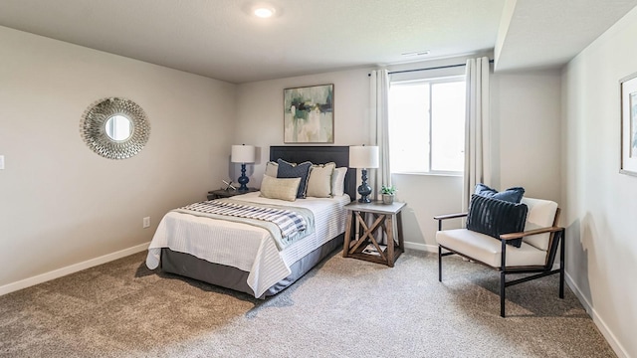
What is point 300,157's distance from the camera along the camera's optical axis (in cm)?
464

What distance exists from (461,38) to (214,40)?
2.35 metres

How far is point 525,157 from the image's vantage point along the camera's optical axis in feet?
11.2

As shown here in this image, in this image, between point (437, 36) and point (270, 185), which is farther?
point (270, 185)

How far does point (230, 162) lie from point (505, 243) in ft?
13.3

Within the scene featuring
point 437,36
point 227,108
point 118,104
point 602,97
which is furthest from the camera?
point 227,108

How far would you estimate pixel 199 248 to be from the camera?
2896 mm

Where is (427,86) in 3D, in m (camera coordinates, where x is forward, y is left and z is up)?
(3.94, -1.33, 1.13)

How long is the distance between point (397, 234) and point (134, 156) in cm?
328

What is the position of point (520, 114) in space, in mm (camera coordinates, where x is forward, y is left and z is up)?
(3416, -2123, 676)

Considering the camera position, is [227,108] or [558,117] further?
[227,108]

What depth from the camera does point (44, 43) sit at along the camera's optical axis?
3.03 meters

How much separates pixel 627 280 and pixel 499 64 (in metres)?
2.07

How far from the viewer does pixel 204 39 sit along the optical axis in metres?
3.08

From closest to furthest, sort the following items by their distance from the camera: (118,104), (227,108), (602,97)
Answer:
(602,97)
(118,104)
(227,108)

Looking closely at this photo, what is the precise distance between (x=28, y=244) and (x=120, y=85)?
1847mm

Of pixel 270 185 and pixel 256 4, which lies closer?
pixel 256 4

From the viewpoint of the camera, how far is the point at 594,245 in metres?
2.39

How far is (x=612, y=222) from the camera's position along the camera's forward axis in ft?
6.99

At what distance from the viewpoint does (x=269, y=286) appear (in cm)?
257

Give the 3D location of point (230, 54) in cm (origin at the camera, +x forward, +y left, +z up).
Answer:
(357, 97, 138)

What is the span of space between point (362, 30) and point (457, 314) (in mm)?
2454

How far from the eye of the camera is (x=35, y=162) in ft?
9.91
